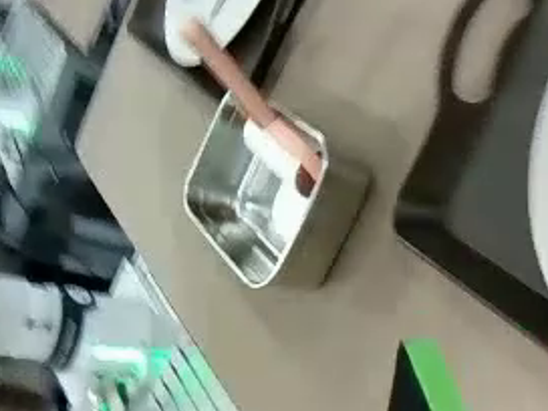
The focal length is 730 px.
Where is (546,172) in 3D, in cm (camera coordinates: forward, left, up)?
(39.7, -15.6, 1.7)

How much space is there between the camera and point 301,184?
0.561m

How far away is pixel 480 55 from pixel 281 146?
0.172 metres

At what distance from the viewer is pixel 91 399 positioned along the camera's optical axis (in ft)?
3.392

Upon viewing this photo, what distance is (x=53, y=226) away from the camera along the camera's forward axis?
2218 millimetres

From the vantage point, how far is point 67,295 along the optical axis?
102.0 centimetres

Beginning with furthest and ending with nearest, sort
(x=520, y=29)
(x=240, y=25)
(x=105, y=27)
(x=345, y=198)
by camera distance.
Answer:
(x=105, y=27)
(x=240, y=25)
(x=345, y=198)
(x=520, y=29)

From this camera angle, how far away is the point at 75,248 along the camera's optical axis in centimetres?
230.8

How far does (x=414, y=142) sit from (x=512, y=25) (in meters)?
0.115

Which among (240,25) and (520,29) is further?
(240,25)

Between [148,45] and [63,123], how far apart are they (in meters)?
1.160

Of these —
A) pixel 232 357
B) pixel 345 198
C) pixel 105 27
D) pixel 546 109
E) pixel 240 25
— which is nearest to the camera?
pixel 546 109

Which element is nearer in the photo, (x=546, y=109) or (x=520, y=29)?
(x=546, y=109)

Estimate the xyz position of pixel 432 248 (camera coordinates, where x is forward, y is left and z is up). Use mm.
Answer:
(466, -103, -28)

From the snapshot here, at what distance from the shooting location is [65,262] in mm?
2312

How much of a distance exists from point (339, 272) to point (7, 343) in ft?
1.935

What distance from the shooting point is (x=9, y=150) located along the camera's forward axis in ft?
6.679

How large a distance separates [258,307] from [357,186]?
0.521ft

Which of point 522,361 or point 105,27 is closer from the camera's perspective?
point 522,361

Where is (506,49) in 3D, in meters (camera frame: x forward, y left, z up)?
(0.461, -0.156, 0.101)

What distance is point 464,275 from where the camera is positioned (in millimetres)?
439

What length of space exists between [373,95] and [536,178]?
204 millimetres

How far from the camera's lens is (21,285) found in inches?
38.71
